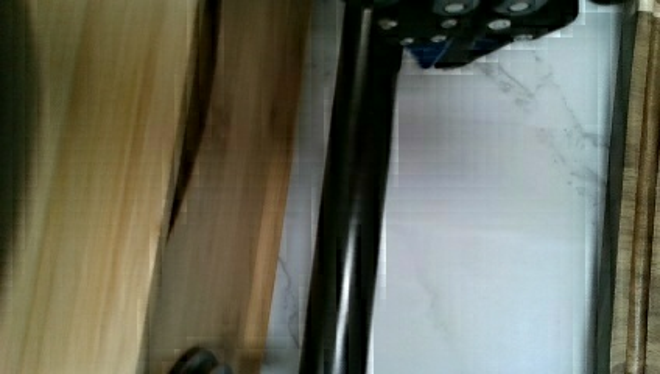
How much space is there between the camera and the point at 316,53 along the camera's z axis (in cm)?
21.9

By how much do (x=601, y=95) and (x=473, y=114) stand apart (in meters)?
0.054

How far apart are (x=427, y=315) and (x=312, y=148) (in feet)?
0.292

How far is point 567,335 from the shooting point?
199mm

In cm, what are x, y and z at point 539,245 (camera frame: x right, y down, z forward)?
(8.6, 2.7, 20.6)

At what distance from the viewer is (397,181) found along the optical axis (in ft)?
0.711

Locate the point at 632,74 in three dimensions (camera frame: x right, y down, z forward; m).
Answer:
(0.123, -0.045, 0.201)

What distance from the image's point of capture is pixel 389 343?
0.684ft

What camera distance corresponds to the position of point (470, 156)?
0.702ft

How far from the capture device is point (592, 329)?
0.198 metres

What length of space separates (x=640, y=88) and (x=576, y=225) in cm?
6.2

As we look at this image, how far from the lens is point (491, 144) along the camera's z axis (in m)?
0.213

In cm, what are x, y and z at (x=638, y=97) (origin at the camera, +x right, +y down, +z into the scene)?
(12.5, -3.5, 19.9)

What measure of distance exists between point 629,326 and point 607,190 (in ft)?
0.180

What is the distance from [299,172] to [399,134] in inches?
1.91

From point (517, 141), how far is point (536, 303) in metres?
0.070

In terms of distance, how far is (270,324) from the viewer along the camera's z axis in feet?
0.692

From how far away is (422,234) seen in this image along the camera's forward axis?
0.699 ft
